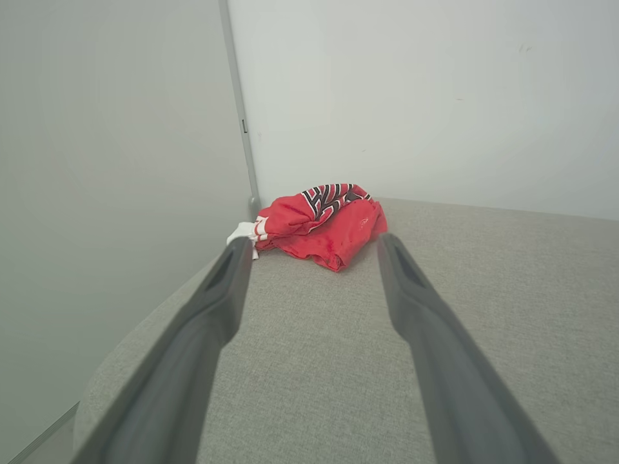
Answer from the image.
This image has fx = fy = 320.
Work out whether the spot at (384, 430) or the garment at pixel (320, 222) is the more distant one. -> the garment at pixel (320, 222)
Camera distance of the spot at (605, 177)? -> 0.561 m
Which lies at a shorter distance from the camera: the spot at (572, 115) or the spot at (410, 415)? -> the spot at (410, 415)
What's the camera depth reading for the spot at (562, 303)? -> 0.281 m
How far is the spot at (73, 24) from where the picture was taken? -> 0.482 m
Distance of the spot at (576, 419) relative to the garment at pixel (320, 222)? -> 0.323 m
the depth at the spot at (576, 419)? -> 0.201 m
